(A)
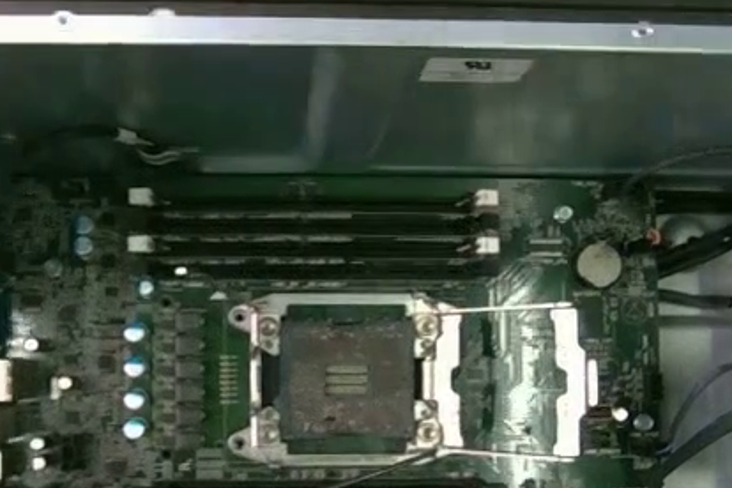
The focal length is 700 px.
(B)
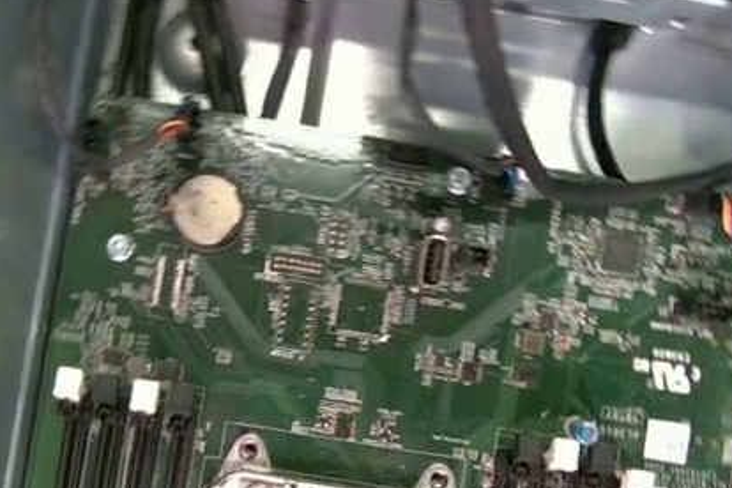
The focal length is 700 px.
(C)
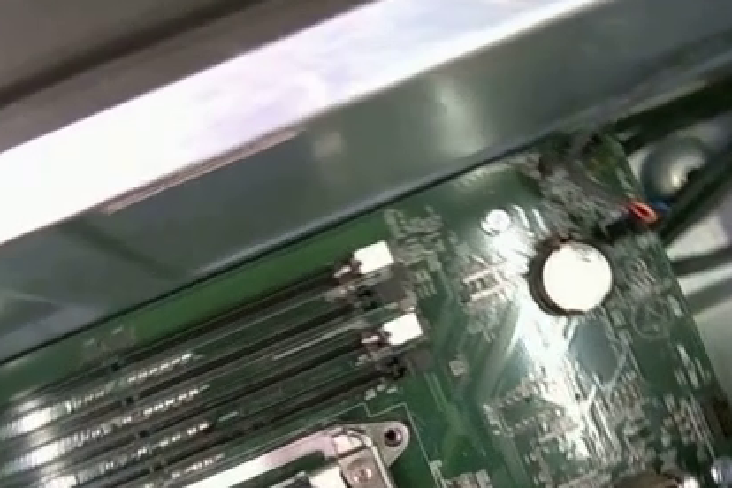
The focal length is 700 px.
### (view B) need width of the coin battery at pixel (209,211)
About 2.0 cm

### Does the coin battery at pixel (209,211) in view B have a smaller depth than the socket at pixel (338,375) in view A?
Yes

